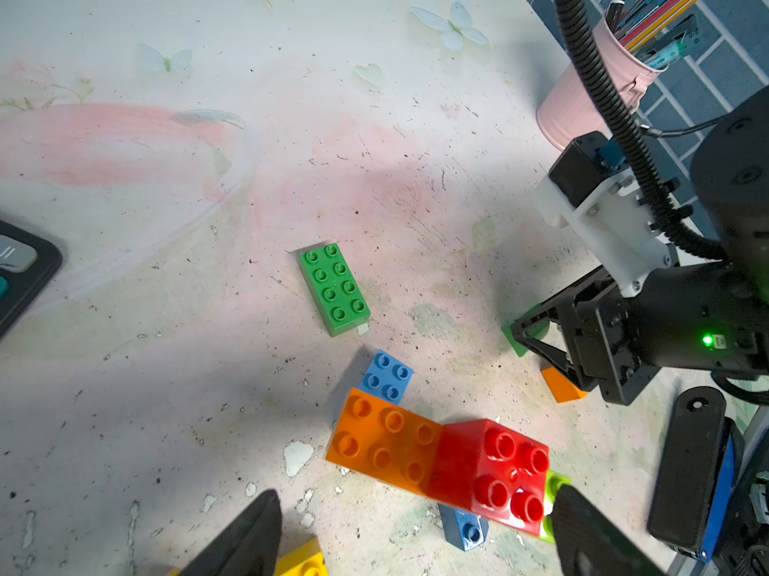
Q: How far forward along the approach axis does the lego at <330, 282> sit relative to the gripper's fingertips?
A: 0.168 m
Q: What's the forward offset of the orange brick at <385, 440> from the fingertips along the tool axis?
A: 0.044 m
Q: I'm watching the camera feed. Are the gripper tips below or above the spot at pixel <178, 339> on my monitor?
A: Below
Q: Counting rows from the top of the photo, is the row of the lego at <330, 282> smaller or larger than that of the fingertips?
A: Smaller
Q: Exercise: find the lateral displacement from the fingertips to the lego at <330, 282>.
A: Left by 0.067 m
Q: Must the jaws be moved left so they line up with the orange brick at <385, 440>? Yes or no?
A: Yes
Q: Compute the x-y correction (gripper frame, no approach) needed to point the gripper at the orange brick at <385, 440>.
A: Left by 0.015 m and down by 0.029 m
